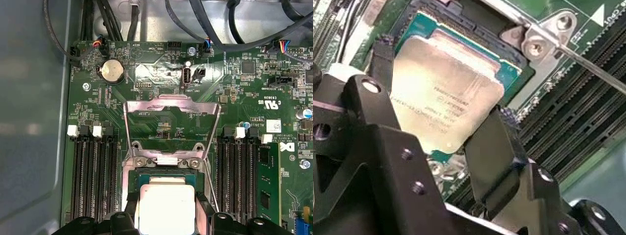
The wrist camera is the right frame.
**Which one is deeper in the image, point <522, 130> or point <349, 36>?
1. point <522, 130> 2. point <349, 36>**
1

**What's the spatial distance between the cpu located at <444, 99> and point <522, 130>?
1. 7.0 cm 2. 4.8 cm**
2

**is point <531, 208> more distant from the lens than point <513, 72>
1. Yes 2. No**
2

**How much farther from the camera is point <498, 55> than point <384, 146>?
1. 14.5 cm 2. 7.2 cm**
2

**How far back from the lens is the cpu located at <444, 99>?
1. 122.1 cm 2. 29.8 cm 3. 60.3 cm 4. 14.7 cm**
4

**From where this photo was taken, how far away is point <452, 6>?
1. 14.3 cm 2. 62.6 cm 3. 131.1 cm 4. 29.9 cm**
1

